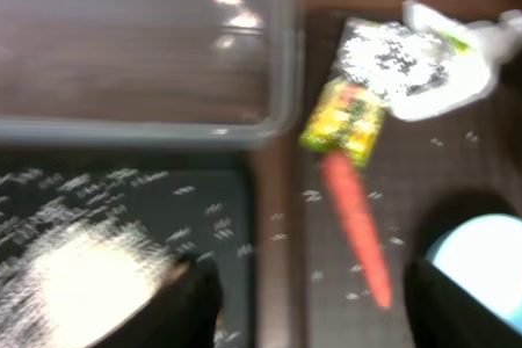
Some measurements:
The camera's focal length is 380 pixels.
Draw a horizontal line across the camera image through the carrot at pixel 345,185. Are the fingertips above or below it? below
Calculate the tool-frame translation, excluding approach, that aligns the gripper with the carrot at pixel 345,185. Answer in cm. right by 2.7 / down by 9.2
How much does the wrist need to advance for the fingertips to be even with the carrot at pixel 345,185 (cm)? 18.9
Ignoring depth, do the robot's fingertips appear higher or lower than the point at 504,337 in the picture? higher
